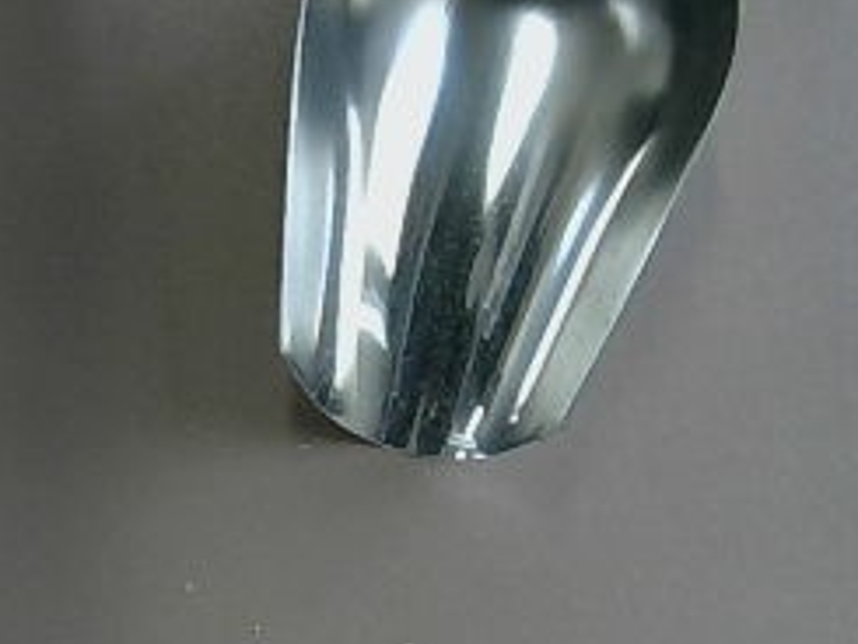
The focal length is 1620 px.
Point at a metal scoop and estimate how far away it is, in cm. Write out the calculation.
Location: (502, 162)
Edges: (300, 22), (728, 65)
Span in pixels = √((728 − 300)² + (65 − 22)²) = 430 px
Actual span ≈ 9.7 cm
Distance = focal length × actual span / span in pixels = 1620 × 9.7 / 430 = 36.5 cm
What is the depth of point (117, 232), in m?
0.40
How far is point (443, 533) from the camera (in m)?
0.39
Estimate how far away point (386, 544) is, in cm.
39.1
